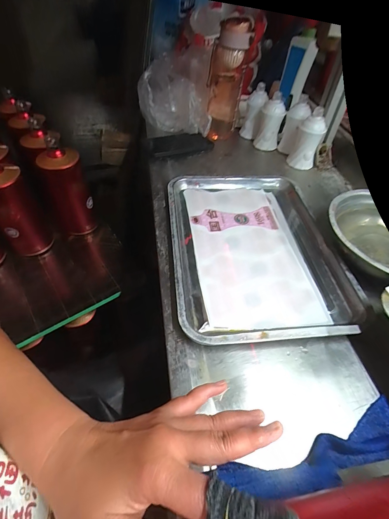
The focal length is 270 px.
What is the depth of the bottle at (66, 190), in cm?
58.8
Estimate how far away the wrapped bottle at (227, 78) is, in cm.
63.0
